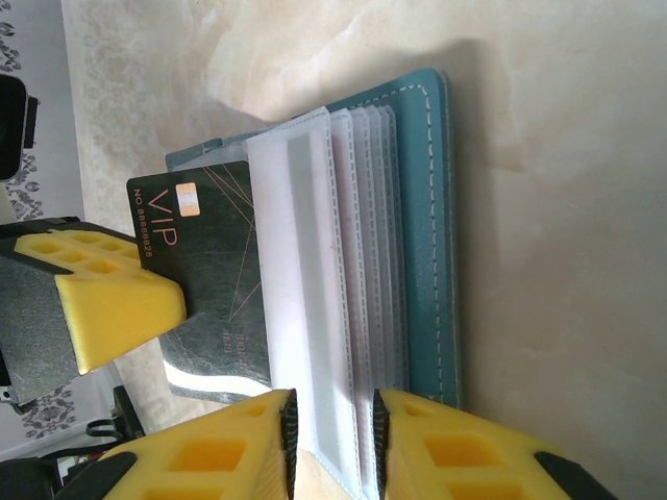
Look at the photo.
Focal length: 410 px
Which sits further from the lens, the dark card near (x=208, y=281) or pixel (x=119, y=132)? Pixel (x=119, y=132)
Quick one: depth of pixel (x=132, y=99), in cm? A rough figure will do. ~26 centimetres
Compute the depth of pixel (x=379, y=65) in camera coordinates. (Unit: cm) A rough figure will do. ~10 centimetres
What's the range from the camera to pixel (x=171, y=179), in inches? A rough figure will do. ~5 inches
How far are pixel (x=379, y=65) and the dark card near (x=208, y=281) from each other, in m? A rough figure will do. ~0.09 metres
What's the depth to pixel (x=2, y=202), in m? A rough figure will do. ~0.17 metres
